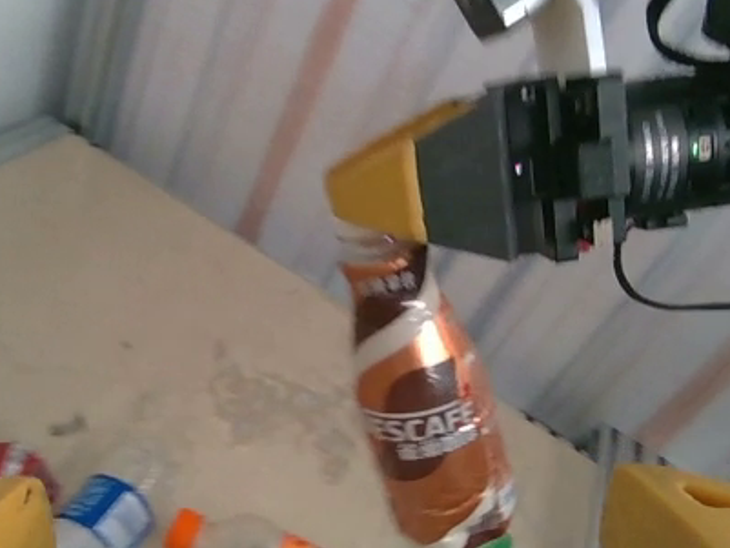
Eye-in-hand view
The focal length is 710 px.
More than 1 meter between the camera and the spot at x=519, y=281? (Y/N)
N
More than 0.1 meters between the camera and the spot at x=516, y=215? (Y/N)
Y
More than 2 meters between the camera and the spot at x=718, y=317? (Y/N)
N
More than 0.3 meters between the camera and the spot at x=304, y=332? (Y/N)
Y
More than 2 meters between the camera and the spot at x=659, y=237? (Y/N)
N
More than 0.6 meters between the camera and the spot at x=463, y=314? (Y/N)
Y
